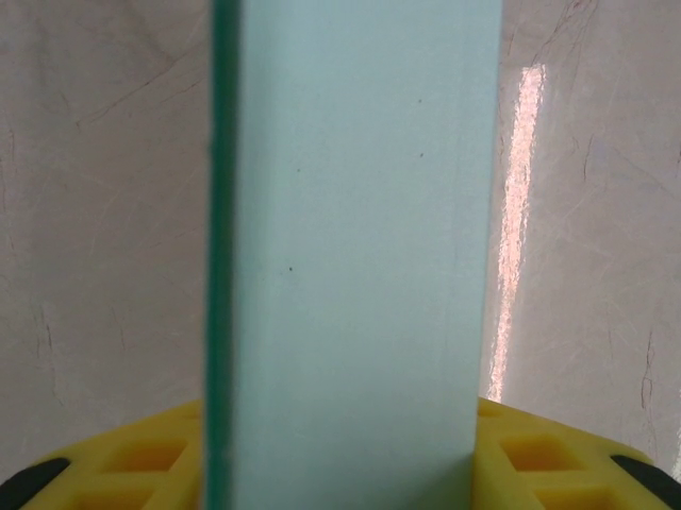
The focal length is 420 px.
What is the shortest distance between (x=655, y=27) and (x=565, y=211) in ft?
0.257

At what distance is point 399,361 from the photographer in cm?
5.9

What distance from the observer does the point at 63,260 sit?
0.155 meters

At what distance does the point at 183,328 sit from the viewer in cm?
16.0

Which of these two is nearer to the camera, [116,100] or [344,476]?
[344,476]

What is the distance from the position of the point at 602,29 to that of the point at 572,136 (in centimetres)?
4.2

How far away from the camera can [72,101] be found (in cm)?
15.1

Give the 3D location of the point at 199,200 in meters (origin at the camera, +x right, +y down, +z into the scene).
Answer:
(-0.050, -0.021, 0.156)

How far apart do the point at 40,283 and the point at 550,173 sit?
20.0 cm

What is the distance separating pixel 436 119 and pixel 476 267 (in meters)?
0.021

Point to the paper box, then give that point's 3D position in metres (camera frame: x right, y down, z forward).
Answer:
(351, 255), at (0.002, 0.000, 0.057)

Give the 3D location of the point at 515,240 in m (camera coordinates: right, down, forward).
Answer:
(0.071, -0.006, 0.164)

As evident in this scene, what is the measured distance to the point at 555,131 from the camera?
16.1 centimetres

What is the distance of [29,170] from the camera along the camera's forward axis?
0.152m

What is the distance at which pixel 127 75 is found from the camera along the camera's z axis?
15.2 centimetres

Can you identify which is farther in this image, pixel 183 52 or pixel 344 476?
pixel 183 52

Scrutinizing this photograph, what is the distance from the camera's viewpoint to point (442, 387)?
0.060m

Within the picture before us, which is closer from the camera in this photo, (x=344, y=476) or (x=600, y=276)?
(x=344, y=476)
